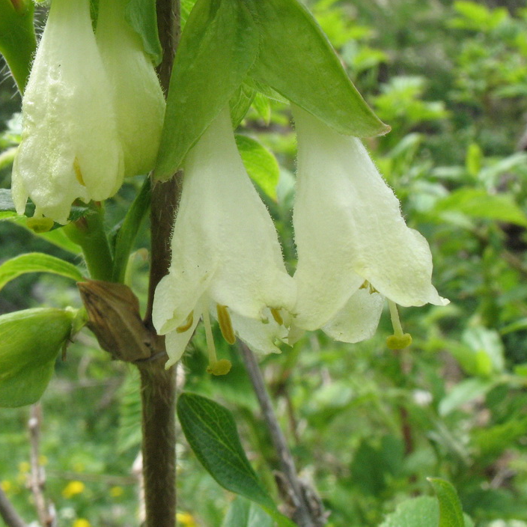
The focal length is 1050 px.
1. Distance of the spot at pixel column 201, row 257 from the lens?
Around 112 millimetres.
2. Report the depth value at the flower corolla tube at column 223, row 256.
Around 111 millimetres.
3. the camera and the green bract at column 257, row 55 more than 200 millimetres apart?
No.
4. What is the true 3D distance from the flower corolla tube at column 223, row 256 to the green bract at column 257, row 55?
Around 22 millimetres.
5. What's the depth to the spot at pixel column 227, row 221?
Around 113 millimetres.
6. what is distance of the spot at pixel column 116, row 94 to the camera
Around 110 millimetres.
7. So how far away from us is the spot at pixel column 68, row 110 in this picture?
Around 108 millimetres.
